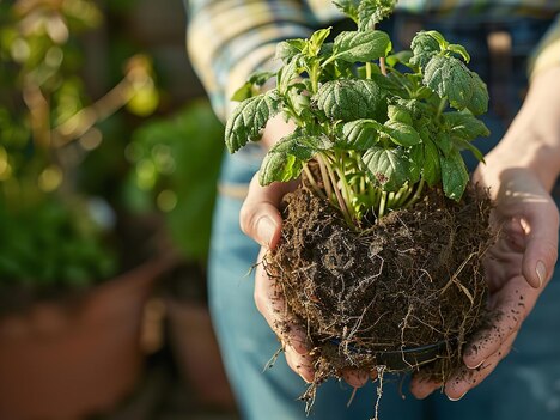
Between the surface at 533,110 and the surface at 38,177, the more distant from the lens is the surface at 38,177.
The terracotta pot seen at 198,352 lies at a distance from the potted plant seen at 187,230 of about 0.2 metres.
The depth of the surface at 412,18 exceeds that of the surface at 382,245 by 0.2 metres.
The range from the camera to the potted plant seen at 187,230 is 1.7 metres.
